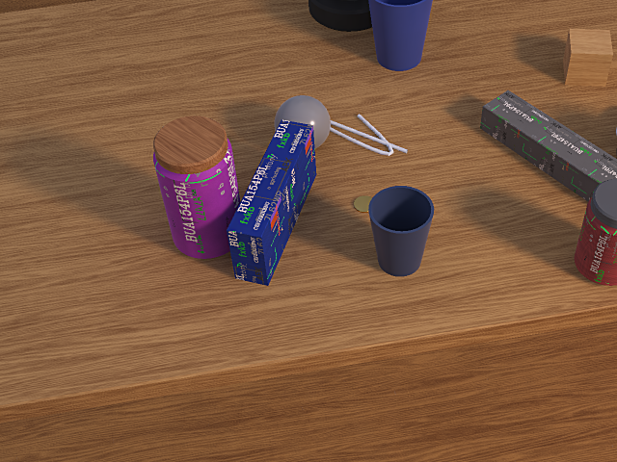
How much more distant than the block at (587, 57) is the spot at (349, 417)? 52.1cm
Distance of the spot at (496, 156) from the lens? 110.5cm
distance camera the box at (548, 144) 106.0cm
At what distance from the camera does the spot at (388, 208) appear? 98.1cm
